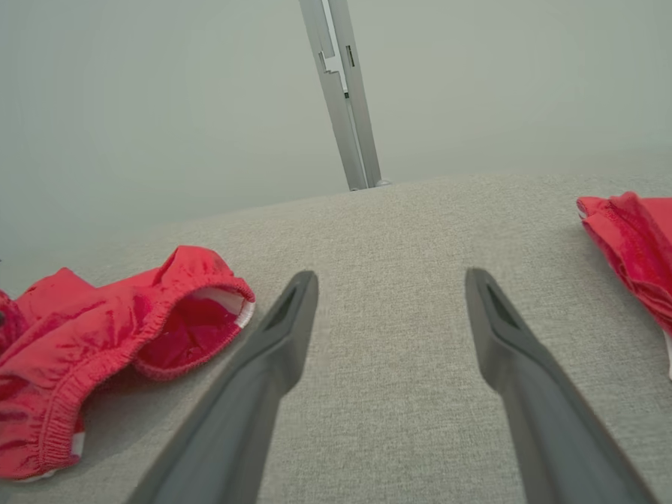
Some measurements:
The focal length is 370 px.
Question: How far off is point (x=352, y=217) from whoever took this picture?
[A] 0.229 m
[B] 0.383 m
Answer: [B] 0.383 m

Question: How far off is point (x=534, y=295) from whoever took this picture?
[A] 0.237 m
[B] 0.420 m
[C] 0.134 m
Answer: [A] 0.237 m

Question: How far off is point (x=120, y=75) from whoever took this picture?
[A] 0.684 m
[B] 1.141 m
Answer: [A] 0.684 m

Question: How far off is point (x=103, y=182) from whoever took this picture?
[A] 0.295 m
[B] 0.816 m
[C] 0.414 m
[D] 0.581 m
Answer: [B] 0.816 m

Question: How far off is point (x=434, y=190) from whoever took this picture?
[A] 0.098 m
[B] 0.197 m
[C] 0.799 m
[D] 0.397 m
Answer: [D] 0.397 m

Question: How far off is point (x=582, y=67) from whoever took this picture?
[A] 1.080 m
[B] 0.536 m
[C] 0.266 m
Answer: [B] 0.536 m

